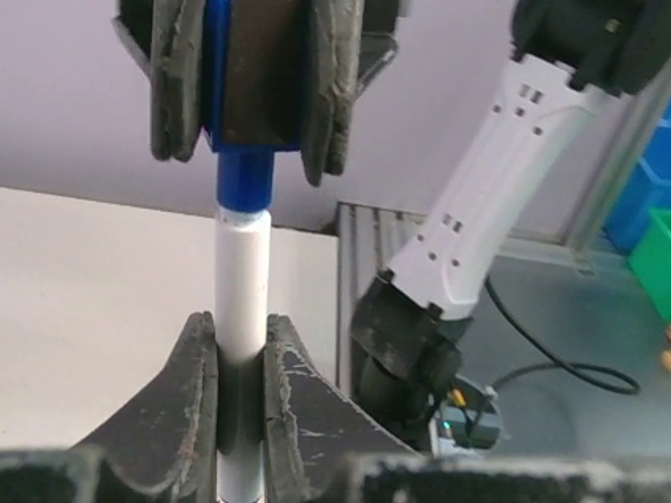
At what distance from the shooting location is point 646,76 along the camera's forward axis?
1.517 feet

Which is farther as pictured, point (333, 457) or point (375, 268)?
point (375, 268)

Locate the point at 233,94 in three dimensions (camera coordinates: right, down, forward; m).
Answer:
(-0.014, -0.021, 0.089)

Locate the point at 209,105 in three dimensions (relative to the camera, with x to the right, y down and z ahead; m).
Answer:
(-0.017, -0.020, 0.090)

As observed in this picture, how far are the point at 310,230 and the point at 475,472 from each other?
0.867 m

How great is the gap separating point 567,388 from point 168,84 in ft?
2.272

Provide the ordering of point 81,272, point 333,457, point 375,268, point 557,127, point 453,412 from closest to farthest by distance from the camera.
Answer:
point 333,457 < point 557,127 < point 453,412 < point 81,272 < point 375,268

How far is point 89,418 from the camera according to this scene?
0.590 m

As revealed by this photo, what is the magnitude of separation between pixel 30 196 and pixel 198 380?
30.74 inches

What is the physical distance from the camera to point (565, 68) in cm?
47.8

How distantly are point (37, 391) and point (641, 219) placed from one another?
0.711 meters

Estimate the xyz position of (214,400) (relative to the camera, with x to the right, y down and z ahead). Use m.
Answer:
(-0.017, 0.021, 0.093)

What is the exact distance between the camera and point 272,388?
10.2 cm

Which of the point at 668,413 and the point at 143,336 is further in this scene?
the point at 668,413

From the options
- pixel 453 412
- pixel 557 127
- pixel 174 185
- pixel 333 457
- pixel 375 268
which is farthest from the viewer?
pixel 174 185

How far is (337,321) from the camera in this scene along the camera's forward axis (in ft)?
2.385

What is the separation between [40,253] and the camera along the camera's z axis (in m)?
0.719

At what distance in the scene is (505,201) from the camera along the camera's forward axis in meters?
0.509

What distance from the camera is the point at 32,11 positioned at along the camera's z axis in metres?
0.723

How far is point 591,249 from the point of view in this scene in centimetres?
90.6

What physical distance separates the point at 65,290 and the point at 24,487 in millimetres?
706

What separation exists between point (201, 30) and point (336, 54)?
0.018 metres
